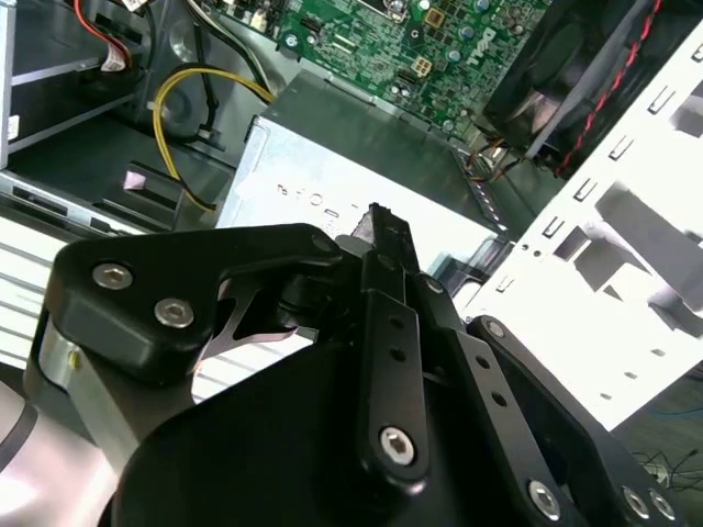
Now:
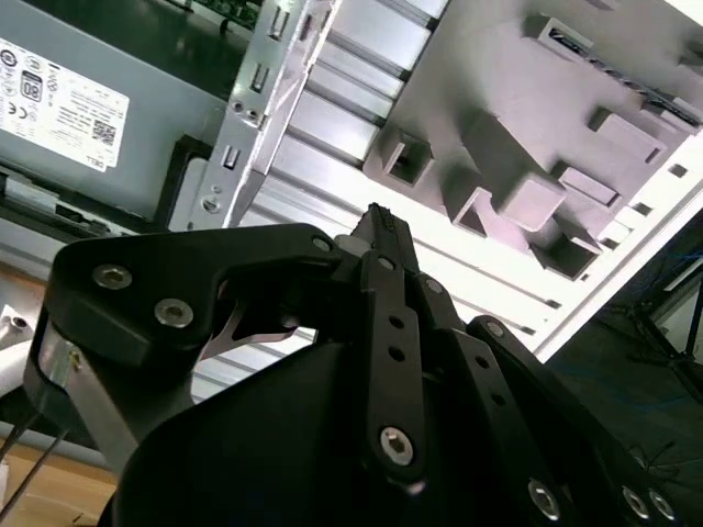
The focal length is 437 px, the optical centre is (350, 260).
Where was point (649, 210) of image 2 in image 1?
out of view
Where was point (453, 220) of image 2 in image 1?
[596, 290]
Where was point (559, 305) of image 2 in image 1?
[663, 353]
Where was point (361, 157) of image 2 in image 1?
hidden
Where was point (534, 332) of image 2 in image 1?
[636, 377]
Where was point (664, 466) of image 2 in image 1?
[686, 473]
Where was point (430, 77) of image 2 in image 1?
hidden
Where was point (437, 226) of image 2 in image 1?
[565, 287]
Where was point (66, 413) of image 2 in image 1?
on the gripper
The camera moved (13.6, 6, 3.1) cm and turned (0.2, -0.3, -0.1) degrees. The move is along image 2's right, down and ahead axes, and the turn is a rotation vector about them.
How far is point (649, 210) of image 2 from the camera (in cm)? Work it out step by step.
Same point in image 1: out of view, so can't triangulate
Estimated depth ≈ 38.3 cm
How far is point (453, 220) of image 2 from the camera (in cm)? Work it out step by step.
Same point in image 1: (596, 290)
Lens distortion: small
With the camera's turn undone = (596, 290) rotated by (-0.2, 0.3, 0.1) degrees = (599, 292)
Disparity in x = 599 − 453 = 146 px
Pixels from centre = 599 − 350 = 249 px
Depth = (focal length × move right − pixels from centre × move ahead) ÷ disparity = (437 × 13.6 − 249 × 3.1) ÷ 146 = (5943.2 − 771.9) ÷ 146 = 5171.3 ÷ 146 = 35.4 cm
